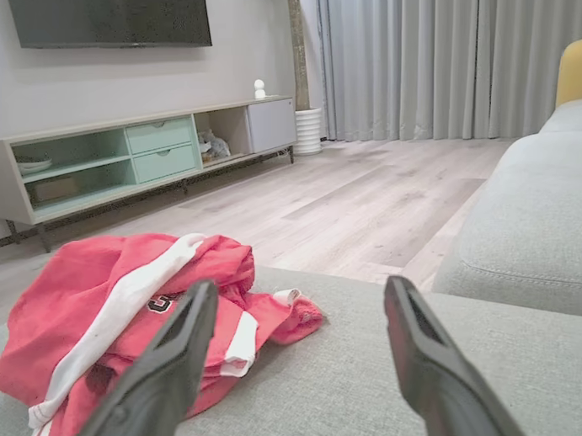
The camera depth at the spot at x=248, y=102 is 276cm.
Straight-line distance, the spot at x=544, y=286 to the spot at x=136, y=66: 256cm.
In camera coordinates, the spot at x=326, y=312 has a depth of 39cm.
The spot at x=307, y=289 is at a depth of 45cm.
The camera depth at the spot at x=261, y=402 is 28cm.
With the spot at x=544, y=286 set to zero depth, the spot at x=136, y=66 sits at 203cm.
The camera depth at the spot at x=78, y=225 is 223cm.
